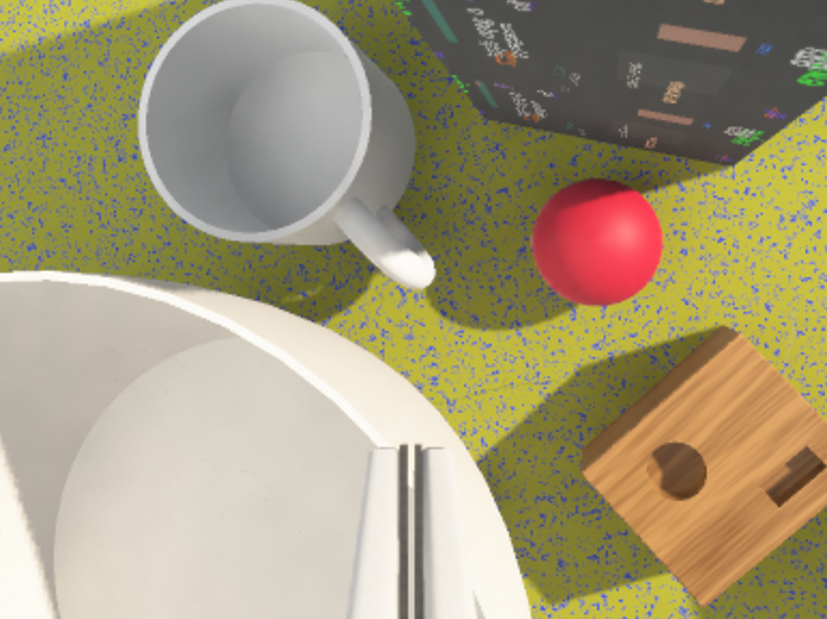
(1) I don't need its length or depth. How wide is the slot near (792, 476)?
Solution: 8 millimeters
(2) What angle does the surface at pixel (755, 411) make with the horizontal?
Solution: 0 degrees
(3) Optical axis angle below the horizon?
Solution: 78 degrees
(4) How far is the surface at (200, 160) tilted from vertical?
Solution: 1 degree
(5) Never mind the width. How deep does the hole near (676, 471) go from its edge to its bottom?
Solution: 9 millimeters
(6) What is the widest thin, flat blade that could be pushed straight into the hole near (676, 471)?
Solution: 17 millimeters
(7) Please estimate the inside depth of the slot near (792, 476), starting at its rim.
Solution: 7 millimeters
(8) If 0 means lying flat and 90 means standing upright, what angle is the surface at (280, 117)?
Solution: 0 degrees
